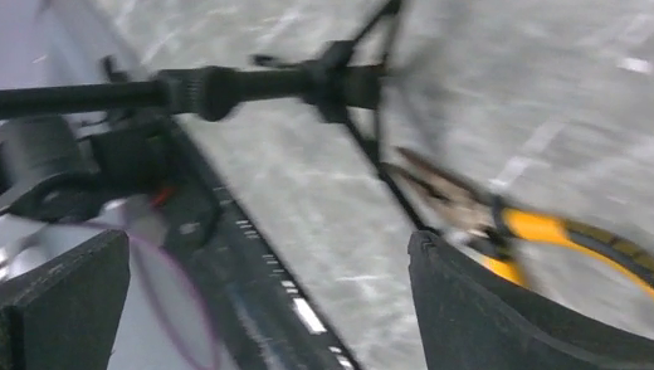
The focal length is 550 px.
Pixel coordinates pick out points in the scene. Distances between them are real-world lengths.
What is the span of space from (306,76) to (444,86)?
0.277 ft

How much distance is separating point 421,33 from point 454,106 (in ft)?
0.151

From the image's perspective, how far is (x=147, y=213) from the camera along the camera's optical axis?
0.546 metres

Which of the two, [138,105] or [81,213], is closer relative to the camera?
[138,105]

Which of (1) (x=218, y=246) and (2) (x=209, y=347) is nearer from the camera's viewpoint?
(1) (x=218, y=246)

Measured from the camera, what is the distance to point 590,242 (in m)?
0.256

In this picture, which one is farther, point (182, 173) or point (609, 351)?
point (182, 173)

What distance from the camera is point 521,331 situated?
0.081 meters

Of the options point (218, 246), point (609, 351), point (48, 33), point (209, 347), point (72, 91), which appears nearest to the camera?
point (609, 351)

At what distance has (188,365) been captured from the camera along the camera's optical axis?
0.550 m

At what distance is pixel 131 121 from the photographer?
0.520 metres

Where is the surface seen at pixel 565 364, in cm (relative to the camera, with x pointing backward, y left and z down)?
(-6.6, -2.8, 2.1)

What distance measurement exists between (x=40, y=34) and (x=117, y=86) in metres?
0.566

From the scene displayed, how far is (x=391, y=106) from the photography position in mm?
334

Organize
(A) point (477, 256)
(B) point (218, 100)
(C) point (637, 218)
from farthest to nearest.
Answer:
(A) point (477, 256) > (C) point (637, 218) > (B) point (218, 100)

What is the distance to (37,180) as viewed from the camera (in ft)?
1.290

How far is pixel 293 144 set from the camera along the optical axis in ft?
1.306

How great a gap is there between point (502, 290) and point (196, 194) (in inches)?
15.96

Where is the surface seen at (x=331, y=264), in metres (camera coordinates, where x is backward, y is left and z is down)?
(-0.392, -0.002, 0.057)

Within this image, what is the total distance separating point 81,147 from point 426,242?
14.67 inches

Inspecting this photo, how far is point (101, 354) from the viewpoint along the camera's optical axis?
0.124m

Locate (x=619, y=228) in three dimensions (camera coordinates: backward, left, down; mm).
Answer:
(-262, -135, 20)

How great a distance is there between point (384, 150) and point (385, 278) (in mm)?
85
